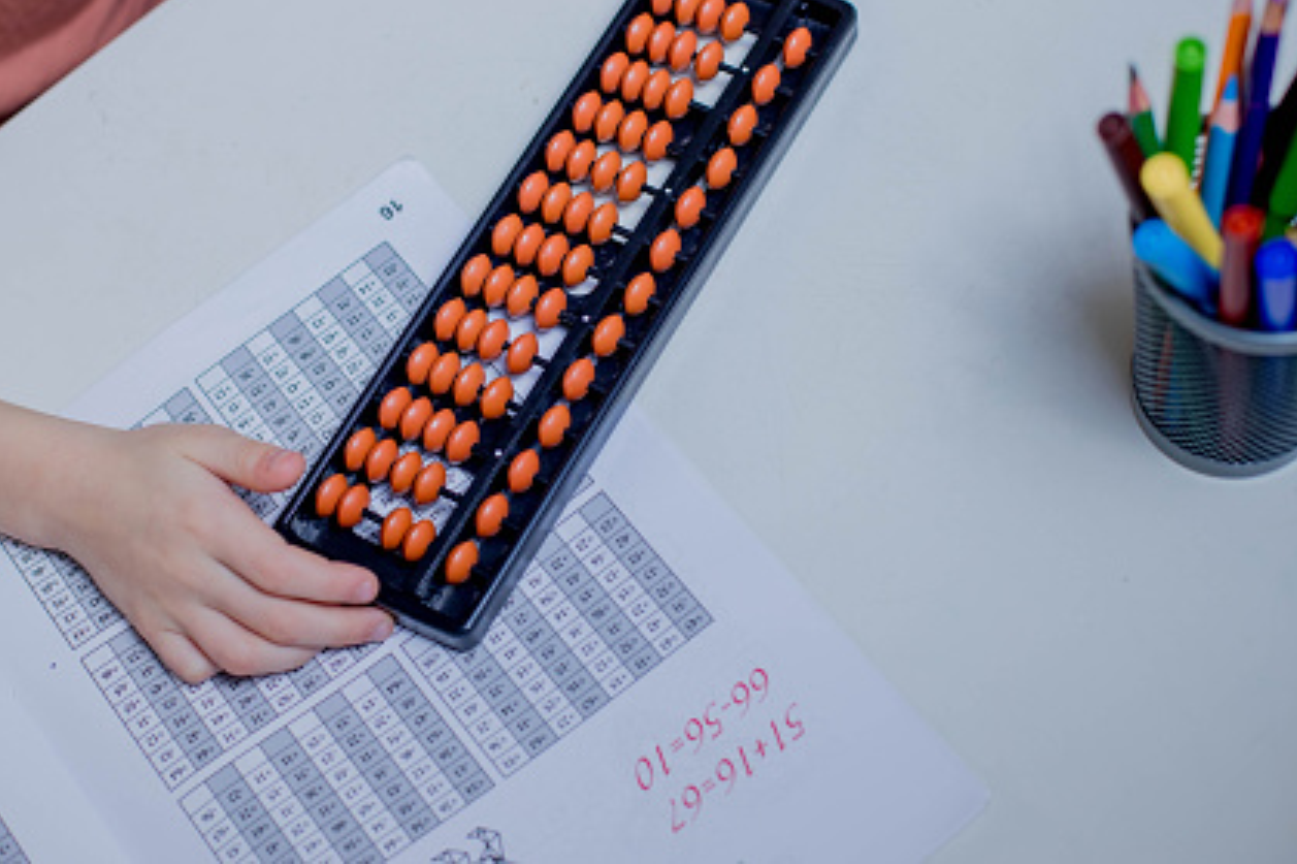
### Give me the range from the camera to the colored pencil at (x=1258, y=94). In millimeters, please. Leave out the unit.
777

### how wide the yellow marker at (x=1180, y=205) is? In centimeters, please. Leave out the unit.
1.2

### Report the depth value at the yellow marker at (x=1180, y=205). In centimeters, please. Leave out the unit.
75.9

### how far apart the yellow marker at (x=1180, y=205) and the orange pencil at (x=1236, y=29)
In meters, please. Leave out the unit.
0.066

